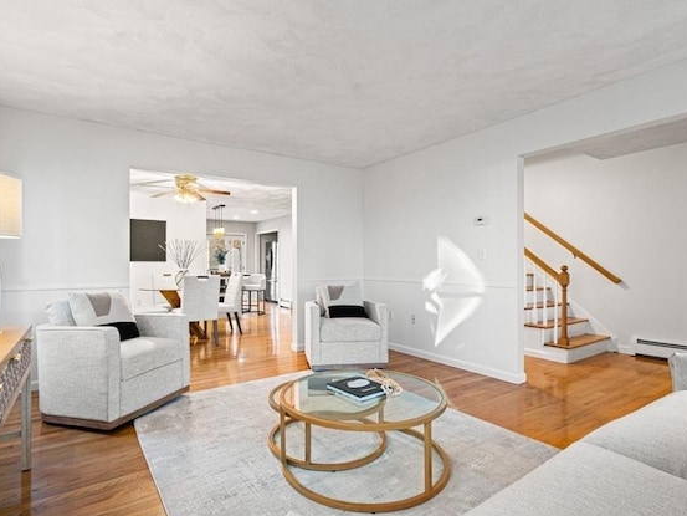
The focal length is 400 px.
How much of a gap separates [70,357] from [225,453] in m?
1.27

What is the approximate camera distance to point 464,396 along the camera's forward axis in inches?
134

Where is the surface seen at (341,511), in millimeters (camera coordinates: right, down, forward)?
(-15, 1156, 1811)

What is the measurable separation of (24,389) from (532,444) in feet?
9.59

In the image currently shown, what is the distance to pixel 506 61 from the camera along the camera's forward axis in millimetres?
2697

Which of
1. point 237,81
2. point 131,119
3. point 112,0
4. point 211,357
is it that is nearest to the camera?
point 112,0

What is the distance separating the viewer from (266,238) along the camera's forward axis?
457 inches

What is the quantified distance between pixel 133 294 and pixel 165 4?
6.76 meters

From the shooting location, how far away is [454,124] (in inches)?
155

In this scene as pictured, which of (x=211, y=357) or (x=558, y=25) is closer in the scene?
(x=558, y=25)

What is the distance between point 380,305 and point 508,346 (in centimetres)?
129

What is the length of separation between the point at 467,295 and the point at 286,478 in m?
2.79

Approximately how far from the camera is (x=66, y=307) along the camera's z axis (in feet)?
9.62

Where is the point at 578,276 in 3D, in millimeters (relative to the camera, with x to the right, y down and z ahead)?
(3223, 257, 5610)

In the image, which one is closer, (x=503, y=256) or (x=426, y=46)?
(x=426, y=46)

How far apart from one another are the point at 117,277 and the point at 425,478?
332 cm

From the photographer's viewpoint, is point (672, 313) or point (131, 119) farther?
point (672, 313)

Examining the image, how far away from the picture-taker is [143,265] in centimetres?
765

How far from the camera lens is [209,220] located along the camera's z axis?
11.0 m

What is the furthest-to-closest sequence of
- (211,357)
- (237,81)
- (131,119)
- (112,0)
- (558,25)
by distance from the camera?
1. (211,357)
2. (131,119)
3. (237,81)
4. (558,25)
5. (112,0)

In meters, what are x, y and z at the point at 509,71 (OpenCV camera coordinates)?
(1.17, -1.32, 2.84)

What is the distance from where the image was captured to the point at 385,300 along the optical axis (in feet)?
17.5

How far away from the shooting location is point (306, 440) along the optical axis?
218cm
